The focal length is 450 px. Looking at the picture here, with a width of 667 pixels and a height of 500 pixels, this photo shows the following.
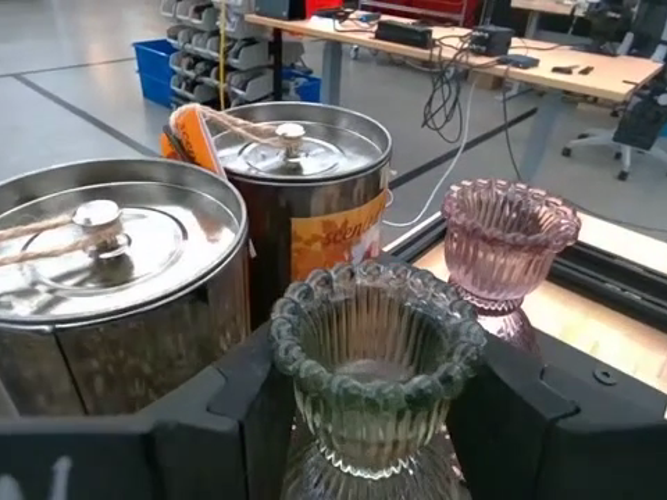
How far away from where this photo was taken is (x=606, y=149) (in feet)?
10.53

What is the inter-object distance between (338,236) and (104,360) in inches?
3.34

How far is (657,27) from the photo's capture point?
2498 mm

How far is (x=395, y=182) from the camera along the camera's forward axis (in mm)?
2547

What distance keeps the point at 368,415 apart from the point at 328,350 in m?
0.03

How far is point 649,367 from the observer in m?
0.39

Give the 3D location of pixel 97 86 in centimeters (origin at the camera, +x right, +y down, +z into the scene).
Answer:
(-199.7, -138.3, 376.3)

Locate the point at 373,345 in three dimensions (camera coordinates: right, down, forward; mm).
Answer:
(9, 22, 104)

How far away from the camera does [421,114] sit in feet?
11.43

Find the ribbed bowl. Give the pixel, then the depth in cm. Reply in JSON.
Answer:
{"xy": [300, 403], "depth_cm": 8.6}

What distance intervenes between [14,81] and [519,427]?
4841mm

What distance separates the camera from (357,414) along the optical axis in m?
0.08

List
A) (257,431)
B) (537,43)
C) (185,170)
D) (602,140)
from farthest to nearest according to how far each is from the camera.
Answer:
(602,140), (537,43), (185,170), (257,431)

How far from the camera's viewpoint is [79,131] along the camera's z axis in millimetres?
3003

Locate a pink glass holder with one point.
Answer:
[510,243]

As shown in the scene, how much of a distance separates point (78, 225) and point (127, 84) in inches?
172.50

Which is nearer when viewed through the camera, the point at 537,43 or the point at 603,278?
the point at 603,278

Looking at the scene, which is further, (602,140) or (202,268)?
(602,140)

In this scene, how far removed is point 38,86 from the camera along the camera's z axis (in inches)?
145.91
